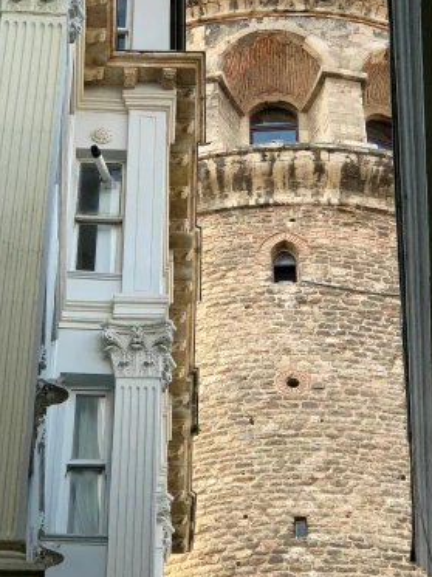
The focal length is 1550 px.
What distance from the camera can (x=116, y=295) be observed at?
18.6 meters

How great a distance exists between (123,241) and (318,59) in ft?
79.9

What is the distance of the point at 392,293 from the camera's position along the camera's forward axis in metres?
36.6

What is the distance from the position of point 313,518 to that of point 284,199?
9.78 m

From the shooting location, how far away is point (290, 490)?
105 ft

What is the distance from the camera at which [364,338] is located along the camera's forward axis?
35.2 metres

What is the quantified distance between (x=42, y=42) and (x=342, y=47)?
2993 cm

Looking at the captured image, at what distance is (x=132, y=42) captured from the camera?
73.5ft

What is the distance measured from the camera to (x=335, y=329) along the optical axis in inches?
1388

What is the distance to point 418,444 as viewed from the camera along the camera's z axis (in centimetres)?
1909

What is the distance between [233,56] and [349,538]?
56.2ft

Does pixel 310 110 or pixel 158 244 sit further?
pixel 310 110

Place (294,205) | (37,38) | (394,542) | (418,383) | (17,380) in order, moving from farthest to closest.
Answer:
(294,205)
(394,542)
(418,383)
(37,38)
(17,380)

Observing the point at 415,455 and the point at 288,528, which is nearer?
the point at 415,455

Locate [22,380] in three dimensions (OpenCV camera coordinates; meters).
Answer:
(-1.39, 0.66, 11.26)

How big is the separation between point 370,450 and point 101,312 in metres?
15.5

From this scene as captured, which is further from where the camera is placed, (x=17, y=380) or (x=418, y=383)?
(x=418, y=383)

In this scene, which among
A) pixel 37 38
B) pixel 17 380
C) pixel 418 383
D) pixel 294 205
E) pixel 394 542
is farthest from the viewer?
pixel 294 205

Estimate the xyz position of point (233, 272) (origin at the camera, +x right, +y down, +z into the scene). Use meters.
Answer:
(0.40, -0.39, 36.93)

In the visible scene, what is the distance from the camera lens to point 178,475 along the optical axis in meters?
24.5

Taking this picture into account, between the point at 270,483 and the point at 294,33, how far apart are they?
15.9 meters

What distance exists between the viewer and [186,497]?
82.5 feet

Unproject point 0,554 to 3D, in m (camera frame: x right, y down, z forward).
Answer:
(-1.39, 1.71, 10.16)
